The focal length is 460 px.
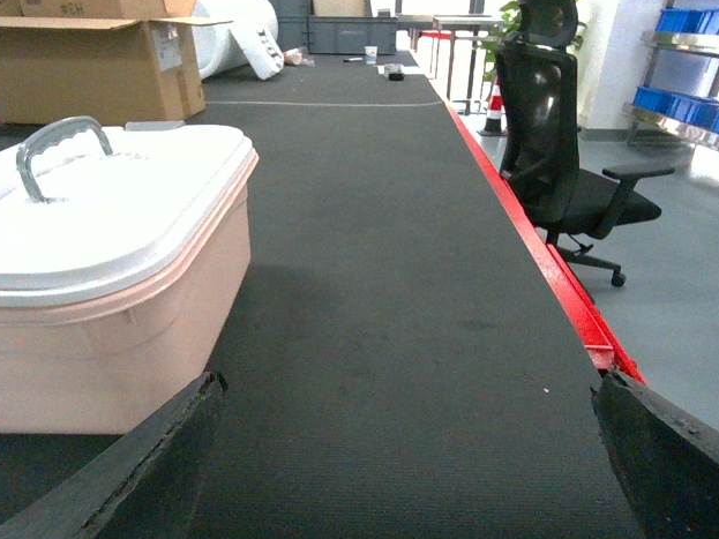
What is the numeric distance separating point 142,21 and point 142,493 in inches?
49.47

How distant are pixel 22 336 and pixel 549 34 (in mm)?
1621

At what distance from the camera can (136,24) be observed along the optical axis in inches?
42.25

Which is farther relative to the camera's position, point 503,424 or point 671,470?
point 503,424

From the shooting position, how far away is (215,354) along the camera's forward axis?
0.44m

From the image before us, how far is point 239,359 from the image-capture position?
1.424 feet

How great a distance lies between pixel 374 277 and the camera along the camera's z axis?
56.9 cm

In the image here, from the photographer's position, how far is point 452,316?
19.57 inches

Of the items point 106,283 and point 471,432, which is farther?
point 471,432

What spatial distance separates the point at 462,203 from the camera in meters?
0.78

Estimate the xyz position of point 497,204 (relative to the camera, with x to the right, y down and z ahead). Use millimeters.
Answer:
(235, -110, 784)

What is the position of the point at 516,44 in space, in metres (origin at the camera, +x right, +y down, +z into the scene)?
(0.518, -0.745, 1.529)

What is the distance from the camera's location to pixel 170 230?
30.4cm

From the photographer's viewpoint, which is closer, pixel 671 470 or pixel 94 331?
pixel 671 470

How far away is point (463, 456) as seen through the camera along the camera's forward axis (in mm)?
347

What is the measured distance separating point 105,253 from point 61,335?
0.06 meters

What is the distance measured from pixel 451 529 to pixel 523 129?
166.0 cm
